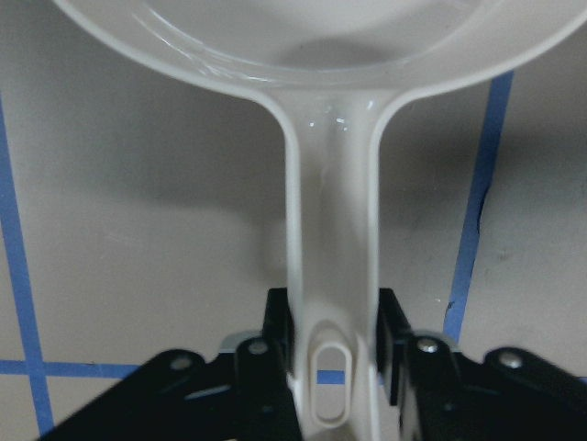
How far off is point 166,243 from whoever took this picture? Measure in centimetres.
22.5 centimetres
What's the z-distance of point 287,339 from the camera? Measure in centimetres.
12.5 centimetres
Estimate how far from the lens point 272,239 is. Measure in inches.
8.9 inches
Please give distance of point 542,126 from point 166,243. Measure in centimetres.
20.3 centimetres
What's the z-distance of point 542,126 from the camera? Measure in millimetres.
214 millimetres
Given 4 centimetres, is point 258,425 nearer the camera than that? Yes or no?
no
